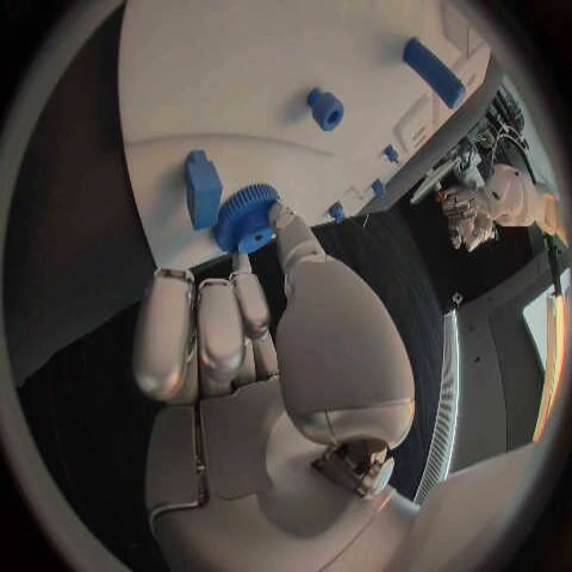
viewer distance to the small blue block at [201, 187] - 2.4 in
viewer distance to point [243, 196] - 4.1 in
viewer distance to point [256, 243] - 5.3 in
viewer distance to point [235, 173] - 3.5 in
viewer distance to point [256, 194] - 4.2 in
viewer distance to point [205, 163] - 2.5 in
nearest to cam (point [368, 238]|point [141, 219]) - point [141, 219]
3D distance between point [256, 243] and the small blue block at [201, 187] - 3.0 in
